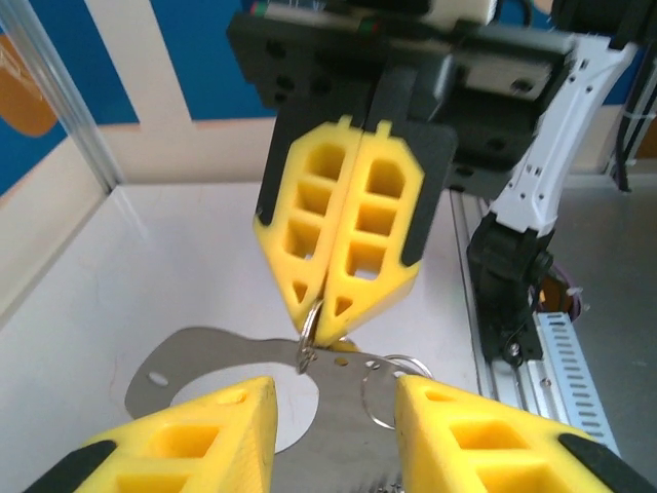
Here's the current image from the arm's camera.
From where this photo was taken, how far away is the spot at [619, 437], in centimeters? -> 42.9 centimeters
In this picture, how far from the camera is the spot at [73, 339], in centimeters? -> 59.6 centimeters
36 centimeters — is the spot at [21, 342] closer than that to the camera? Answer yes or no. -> no
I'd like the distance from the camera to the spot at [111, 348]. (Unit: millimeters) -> 577 millimeters
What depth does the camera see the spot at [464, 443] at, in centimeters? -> 7.2 centimeters
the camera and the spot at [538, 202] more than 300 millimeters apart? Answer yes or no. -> yes
